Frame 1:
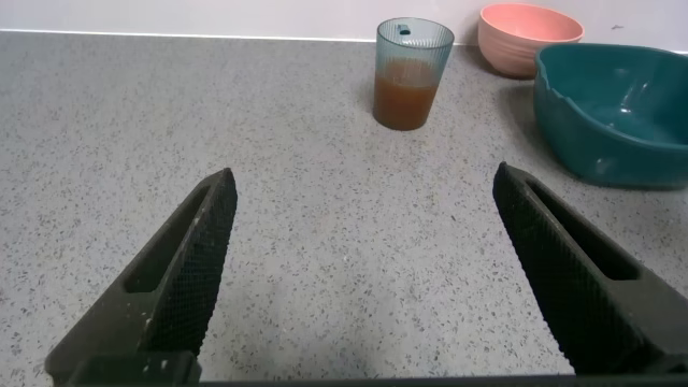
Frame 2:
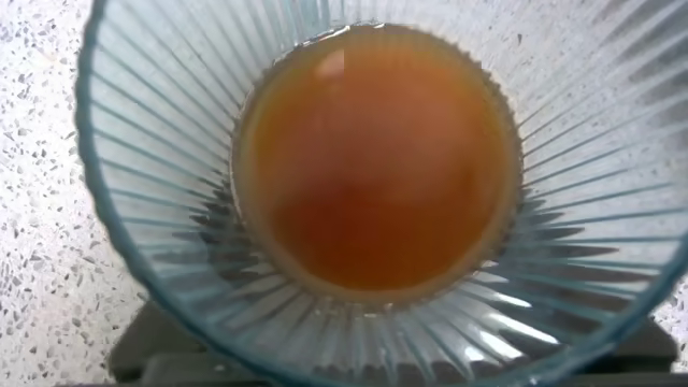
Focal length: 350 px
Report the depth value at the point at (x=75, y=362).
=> 5.5 inches.
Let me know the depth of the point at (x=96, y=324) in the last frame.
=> 5.6 inches.
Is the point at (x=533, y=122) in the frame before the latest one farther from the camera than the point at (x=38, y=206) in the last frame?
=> Yes.
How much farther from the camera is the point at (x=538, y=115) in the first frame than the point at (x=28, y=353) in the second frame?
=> 10.9 inches.
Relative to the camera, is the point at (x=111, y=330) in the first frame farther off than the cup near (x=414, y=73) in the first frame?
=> No.
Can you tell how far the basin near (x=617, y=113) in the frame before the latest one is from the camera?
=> 18.3 inches.
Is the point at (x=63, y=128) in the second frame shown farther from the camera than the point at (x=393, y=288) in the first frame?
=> No.
